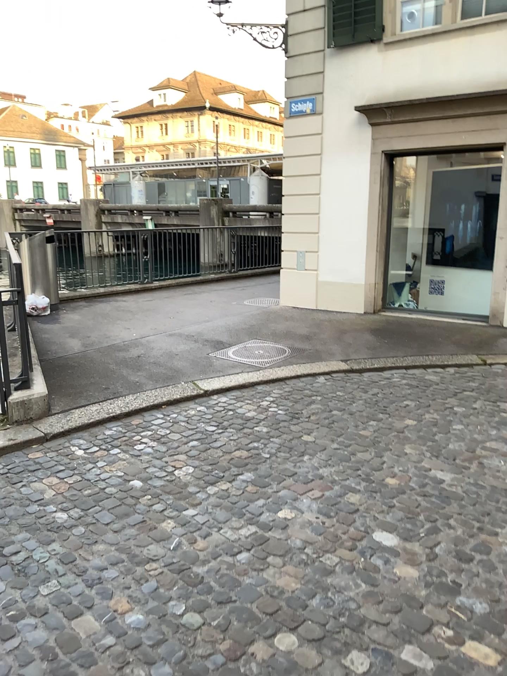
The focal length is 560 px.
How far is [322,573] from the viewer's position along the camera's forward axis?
244 cm

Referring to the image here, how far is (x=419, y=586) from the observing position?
2316mm

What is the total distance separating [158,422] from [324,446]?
4.44 ft

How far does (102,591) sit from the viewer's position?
2393 millimetres

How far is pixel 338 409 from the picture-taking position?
4.45 m

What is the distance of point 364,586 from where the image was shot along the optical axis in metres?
2.33

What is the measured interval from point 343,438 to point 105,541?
177cm

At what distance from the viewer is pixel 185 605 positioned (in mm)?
2289

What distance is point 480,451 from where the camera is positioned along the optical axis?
3.56 m

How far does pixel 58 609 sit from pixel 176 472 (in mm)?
1281

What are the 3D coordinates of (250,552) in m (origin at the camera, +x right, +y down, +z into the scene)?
(-0.02, 1.00, 2.62)

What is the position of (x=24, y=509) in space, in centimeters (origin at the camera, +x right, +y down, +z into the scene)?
(-127, 96, 311)

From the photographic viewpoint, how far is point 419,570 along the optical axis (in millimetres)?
2418

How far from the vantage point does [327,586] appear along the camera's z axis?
92.4 inches

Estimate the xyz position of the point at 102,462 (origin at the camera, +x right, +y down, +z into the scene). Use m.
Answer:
(-0.99, 0.83, 3.69)

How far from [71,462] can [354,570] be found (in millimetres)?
2083
